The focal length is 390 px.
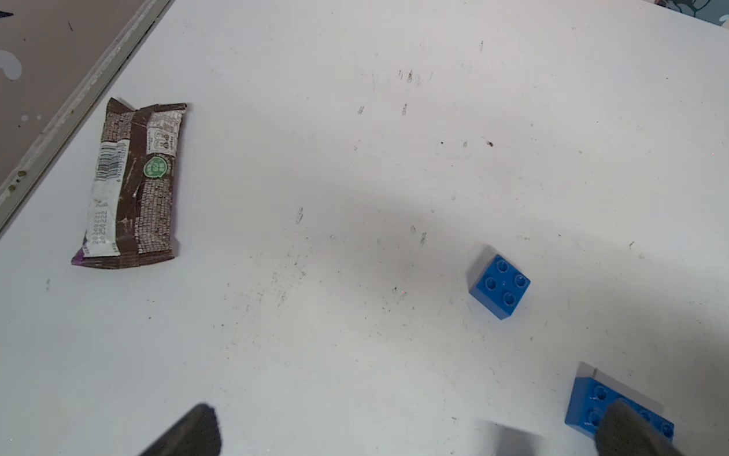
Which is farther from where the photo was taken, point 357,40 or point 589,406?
point 357,40

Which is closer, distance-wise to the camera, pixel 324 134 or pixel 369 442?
pixel 369 442

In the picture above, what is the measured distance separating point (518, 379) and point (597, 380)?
2.43 inches

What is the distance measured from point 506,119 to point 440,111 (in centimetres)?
6.4

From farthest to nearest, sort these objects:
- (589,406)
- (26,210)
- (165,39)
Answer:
(165,39), (26,210), (589,406)

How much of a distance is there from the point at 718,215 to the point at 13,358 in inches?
21.93

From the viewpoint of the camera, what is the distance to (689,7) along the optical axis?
43.5cm

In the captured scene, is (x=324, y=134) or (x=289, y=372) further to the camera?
(x=324, y=134)

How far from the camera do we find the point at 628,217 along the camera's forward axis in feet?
1.063

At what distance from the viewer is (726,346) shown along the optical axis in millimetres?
289

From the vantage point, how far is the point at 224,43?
368 millimetres

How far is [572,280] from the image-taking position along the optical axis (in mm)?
304

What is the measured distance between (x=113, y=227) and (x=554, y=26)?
1.471ft

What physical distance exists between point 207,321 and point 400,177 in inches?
6.92

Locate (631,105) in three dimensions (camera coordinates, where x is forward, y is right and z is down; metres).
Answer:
(0.366, 0.276, -0.119)

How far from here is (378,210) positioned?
31.7 cm

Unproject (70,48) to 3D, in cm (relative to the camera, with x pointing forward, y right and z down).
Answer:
(37.8, -26.5, -15.5)

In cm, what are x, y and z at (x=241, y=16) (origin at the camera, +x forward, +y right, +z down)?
(38.0, -11.7, -19.2)

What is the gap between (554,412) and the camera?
272mm

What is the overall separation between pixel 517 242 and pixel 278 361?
201 mm

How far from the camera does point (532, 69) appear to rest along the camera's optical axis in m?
0.375

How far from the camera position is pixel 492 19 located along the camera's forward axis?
39.6 centimetres

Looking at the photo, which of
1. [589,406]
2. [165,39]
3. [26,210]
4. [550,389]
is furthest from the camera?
[165,39]
